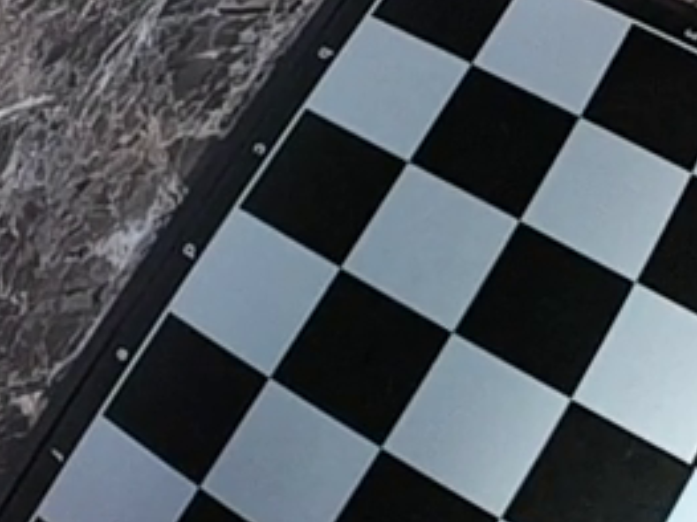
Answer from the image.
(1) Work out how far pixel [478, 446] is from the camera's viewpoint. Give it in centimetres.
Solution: About 20.3 centimetres.
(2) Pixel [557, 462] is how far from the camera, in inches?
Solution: About 7.8 inches.
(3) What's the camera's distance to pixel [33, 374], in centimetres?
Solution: About 24.6 centimetres.
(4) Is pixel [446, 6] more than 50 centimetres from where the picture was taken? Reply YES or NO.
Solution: NO.
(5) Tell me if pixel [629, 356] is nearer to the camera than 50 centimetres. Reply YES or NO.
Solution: YES.
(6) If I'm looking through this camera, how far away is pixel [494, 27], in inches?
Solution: About 9.1 inches.
